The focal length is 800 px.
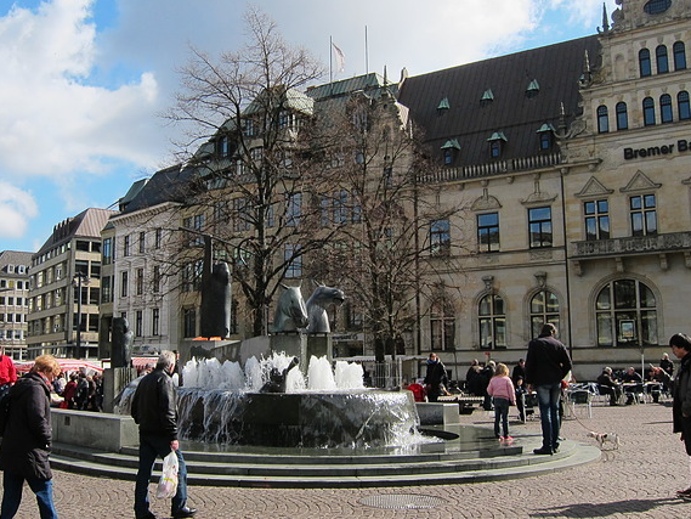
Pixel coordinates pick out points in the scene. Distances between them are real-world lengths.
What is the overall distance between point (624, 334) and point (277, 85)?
22.7m

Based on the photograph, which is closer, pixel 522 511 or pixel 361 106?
pixel 522 511

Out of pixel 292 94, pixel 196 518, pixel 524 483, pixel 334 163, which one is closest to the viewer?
pixel 196 518

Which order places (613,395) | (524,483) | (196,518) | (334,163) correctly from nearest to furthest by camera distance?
(196,518), (524,483), (613,395), (334,163)

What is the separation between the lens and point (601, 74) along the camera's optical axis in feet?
139

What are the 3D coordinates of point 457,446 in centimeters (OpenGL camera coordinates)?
(186, -312, -1358)

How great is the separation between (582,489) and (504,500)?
51.0 inches

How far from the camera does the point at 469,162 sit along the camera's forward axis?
157 ft

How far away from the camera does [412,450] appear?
502 inches

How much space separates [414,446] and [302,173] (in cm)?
1694

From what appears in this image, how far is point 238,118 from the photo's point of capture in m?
29.3

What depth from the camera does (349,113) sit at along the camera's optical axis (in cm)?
3637

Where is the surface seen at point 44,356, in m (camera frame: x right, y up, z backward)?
(-3.06, -0.99, -8.03)

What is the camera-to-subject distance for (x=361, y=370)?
18.2m

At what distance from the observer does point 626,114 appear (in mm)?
41863

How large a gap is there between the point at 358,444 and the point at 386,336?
22766 millimetres

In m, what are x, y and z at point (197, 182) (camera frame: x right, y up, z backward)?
(-5.50, 2.84, -29.53)

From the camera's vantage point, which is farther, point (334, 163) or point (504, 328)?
point (504, 328)

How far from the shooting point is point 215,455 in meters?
11.5

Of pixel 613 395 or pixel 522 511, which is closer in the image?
pixel 522 511

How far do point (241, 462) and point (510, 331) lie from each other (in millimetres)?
34355

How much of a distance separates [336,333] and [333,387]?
31.7 meters

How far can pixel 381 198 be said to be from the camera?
117ft
